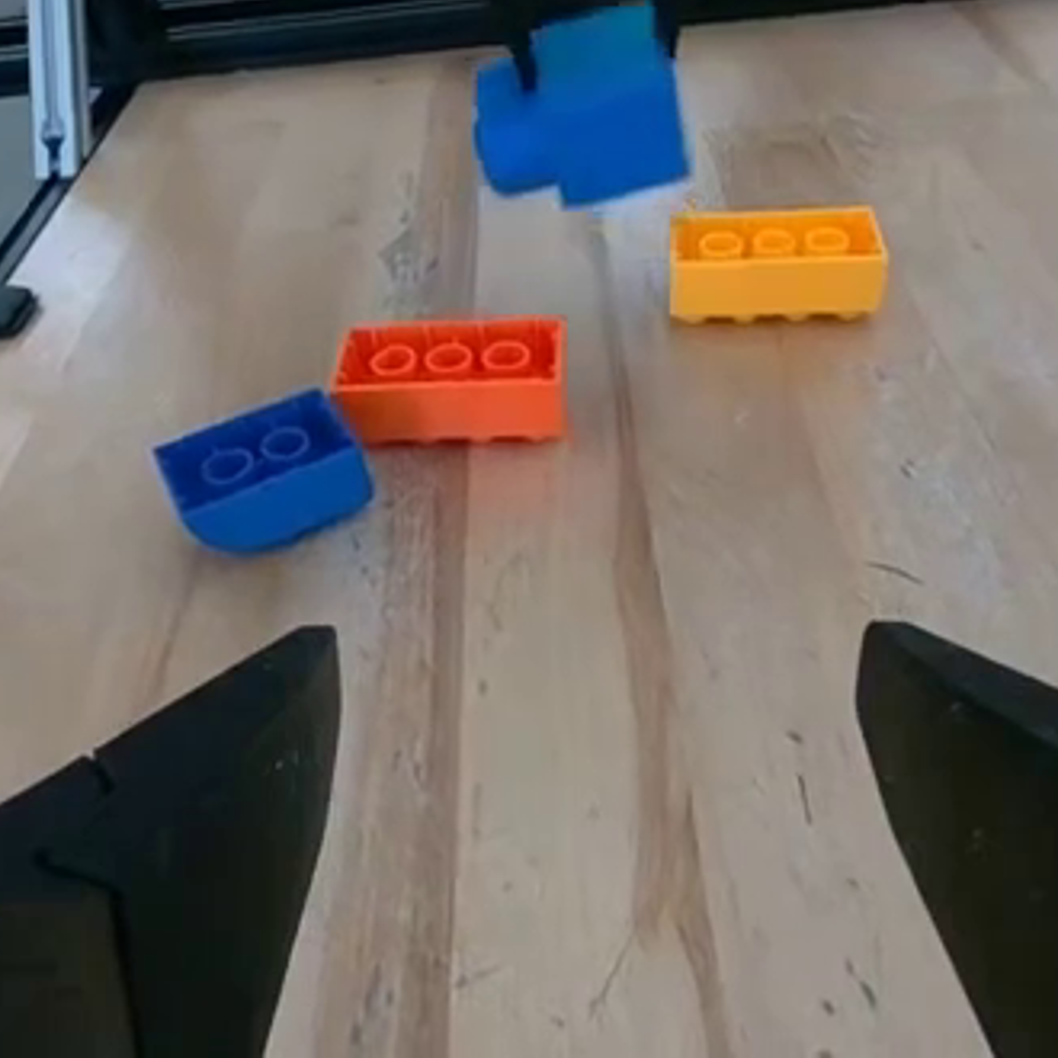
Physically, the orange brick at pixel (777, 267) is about 64 millimetres in length.
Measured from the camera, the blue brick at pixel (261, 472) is 272 millimetres away.
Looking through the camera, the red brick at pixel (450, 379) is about 288 millimetres away.
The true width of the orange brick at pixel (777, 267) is 36 millimetres.
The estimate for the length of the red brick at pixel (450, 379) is 64 millimetres.
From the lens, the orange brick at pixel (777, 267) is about 317 millimetres away.
